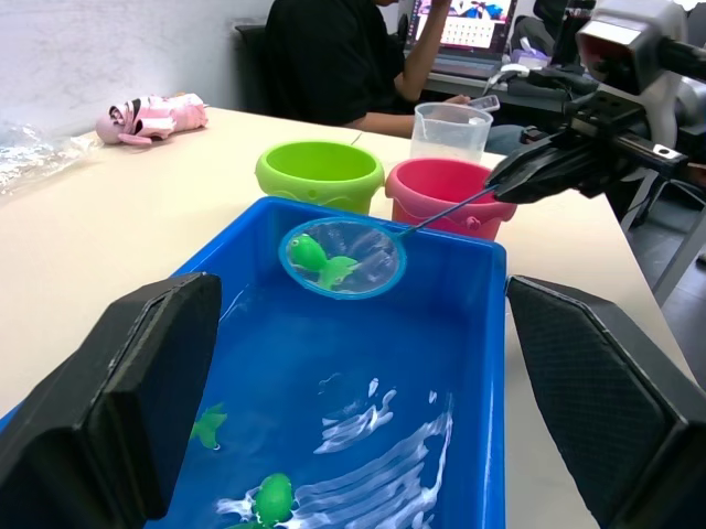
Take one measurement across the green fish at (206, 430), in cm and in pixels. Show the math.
True span ≈ 2.5 cm
Edge pixels: (203, 446), (213, 406)
Span in the image = √((213 - 203)² + (446 - 406)²) = 41 px
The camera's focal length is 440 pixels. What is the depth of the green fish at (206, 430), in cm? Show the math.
Distance = focal length × true span / span in the image = 440 × 2.5 / 41 = 26.8 cm
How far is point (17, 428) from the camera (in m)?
0.054
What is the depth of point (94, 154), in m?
0.663
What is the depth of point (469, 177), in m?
0.455
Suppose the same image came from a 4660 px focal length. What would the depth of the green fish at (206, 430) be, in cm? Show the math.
Distance = focal length × true span / span in the image = 4660 × 2.5 / 41 = 284.1 cm
